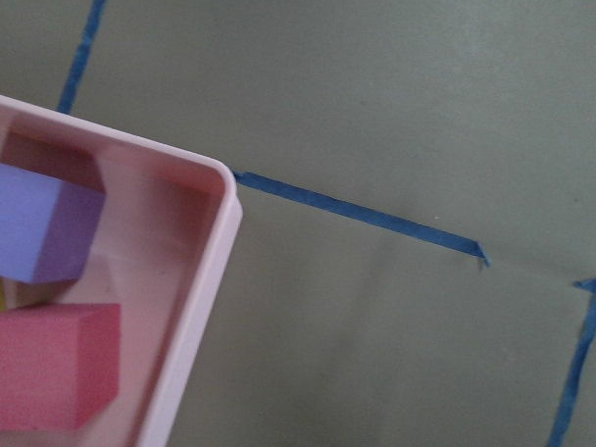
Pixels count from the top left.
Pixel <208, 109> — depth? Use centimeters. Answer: 32.2 centimeters
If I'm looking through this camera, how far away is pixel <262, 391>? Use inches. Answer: 12.3 inches
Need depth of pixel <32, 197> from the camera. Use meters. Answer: 0.260 meters
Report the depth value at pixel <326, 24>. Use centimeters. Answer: 32.2 centimeters
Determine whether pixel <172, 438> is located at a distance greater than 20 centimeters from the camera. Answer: yes
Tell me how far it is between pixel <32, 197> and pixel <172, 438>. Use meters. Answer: 0.182 meters
